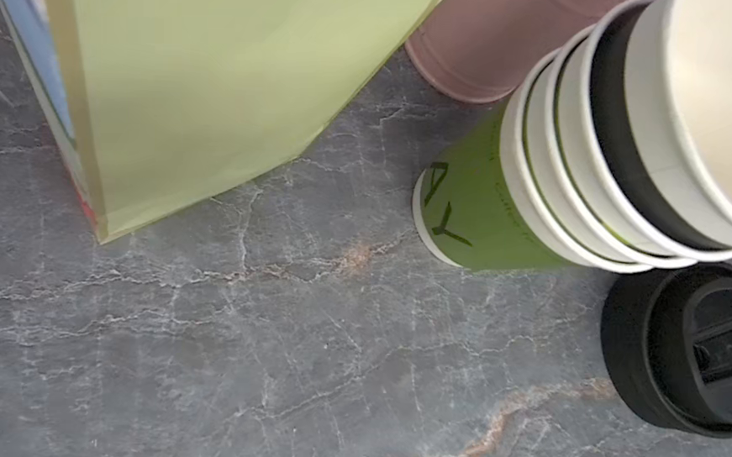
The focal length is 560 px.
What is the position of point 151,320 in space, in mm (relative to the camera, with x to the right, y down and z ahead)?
(-102, 40, 259)

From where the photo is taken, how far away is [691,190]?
0.174 m

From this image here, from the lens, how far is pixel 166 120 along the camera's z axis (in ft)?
0.469

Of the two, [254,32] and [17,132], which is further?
[17,132]

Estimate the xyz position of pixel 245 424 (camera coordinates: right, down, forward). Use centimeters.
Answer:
(-5.8, 8.6, 26.9)

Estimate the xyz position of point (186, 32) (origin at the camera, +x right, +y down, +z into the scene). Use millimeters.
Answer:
(-35, -36, 104)

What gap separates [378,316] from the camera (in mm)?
306

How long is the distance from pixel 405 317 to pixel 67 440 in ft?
0.564

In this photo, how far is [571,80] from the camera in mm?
196

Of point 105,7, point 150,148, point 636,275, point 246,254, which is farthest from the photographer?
point 636,275

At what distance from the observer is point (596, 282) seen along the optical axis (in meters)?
0.368

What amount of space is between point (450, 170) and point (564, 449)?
0.165 meters

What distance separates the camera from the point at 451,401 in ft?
1.033

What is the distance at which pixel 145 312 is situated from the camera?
0.259 metres

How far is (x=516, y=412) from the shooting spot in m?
0.329

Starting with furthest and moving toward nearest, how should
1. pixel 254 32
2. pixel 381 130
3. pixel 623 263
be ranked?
pixel 381 130 → pixel 623 263 → pixel 254 32

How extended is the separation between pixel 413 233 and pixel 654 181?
154 mm

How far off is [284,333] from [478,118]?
0.568 feet

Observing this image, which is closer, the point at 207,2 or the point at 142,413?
the point at 207,2

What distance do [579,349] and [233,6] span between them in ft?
1.009

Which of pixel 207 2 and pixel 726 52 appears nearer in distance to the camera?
pixel 207 2

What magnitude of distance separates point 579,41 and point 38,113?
0.236m

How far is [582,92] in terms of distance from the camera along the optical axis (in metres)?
0.191
